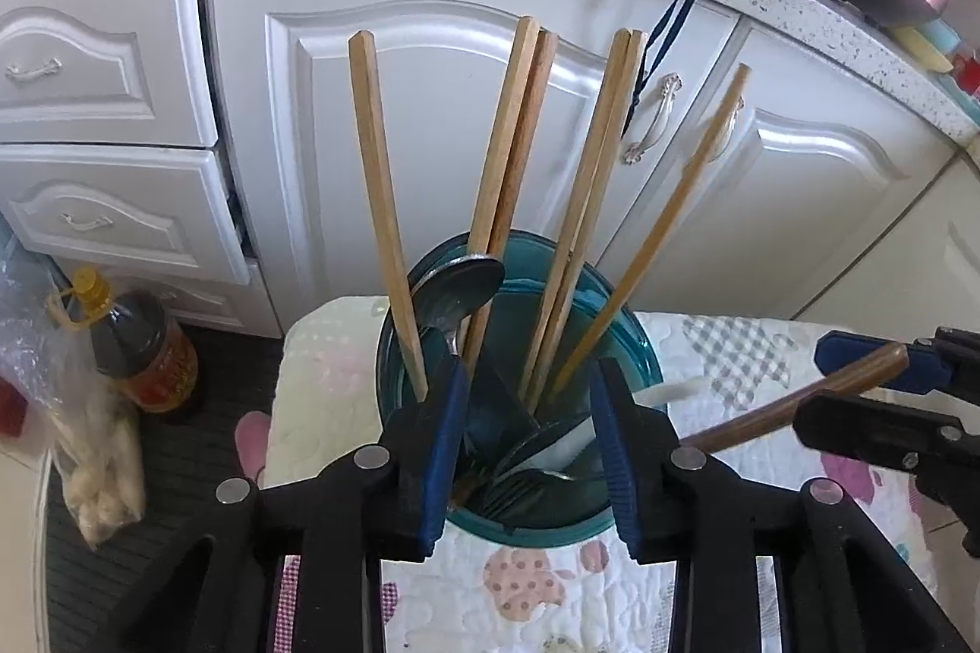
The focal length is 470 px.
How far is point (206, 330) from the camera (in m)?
0.702
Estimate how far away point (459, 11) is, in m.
0.320
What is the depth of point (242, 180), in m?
0.434
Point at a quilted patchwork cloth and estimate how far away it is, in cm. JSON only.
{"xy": [532, 638], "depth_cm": 20.5}
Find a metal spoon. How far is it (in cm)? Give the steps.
Position in the image: (462, 277)
Edge pixels: (431, 327), (478, 254)
Size in pixels = √((478 - 431)² + (327 - 254)²) = 87 px
Physical size ≈ 3.3 cm
Distance from the camera = focal length × physical size / size in pixels = 470 × 3.3 / 87 = 17.8 cm
